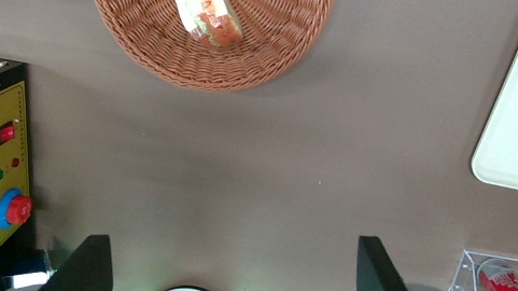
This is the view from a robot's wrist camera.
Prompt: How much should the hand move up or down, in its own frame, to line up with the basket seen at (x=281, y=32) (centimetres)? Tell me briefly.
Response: You'd move 8.5 cm up.

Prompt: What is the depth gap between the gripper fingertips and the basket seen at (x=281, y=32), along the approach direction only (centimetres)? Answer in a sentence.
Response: Along the gripper's pointing direction, the basket seen at (x=281, y=32) lies ahead of the fingertips by 40.0 cm.

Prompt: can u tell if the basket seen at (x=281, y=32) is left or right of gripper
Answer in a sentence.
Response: To center on the basket seen at (x=281, y=32), the arm must translate right.

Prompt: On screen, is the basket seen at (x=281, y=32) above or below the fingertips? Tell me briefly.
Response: The basket seen at (x=281, y=32) appears above the fingertips in the image.

